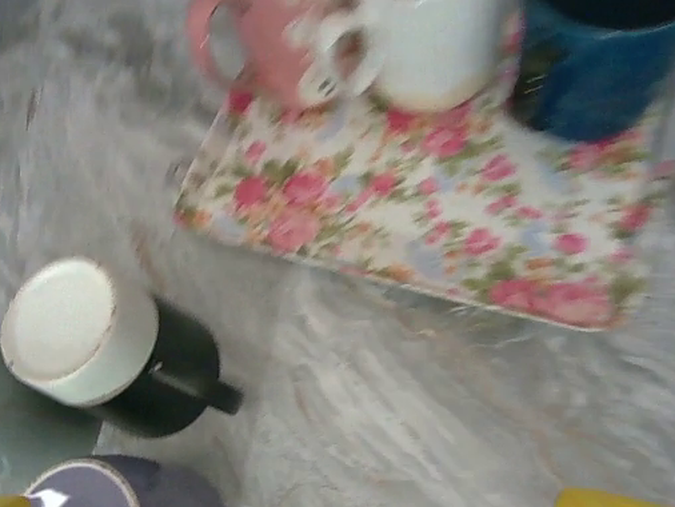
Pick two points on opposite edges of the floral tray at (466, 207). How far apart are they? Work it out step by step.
Physical size ≈ 29.3 cm
Opposite edges: (218, 117), (647, 219)
Apparent size = √((647 − 218)² + (219 − 117)²) = 441 px
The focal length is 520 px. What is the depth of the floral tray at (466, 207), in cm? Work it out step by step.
Distance = focal length × physical size / apparent size = 520 × 29.3 / 441 = 34.5 cm
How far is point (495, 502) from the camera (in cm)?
26.5
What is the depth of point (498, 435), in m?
0.276
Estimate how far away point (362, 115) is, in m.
0.372
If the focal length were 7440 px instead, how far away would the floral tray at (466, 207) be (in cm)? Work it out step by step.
Distance = focal length × physical size / apparent size = 7440 × 29.3 / 441 = 494.3 cm
